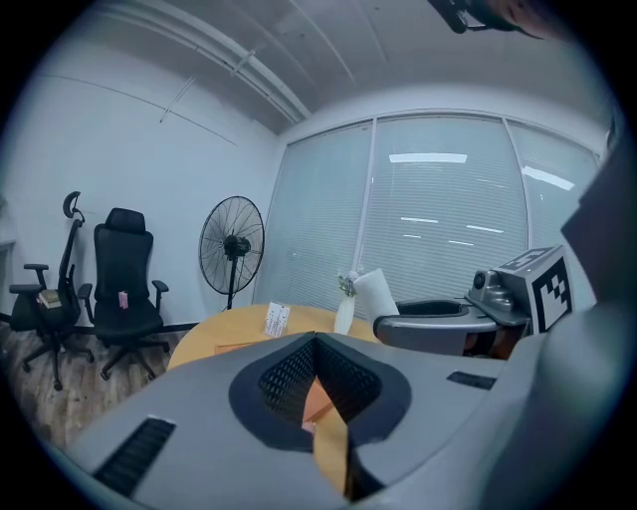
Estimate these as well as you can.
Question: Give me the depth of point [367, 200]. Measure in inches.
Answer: The depth is 41.2 in.

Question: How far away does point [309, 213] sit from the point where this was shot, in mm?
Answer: Estimated at 1363 mm.

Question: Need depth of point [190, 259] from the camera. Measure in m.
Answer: It's roughly 1.275 m from the lens.

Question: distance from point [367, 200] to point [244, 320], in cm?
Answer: Approximately 108.8 cm.

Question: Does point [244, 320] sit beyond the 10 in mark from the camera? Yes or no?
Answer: yes

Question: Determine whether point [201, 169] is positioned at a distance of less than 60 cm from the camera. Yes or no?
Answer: no

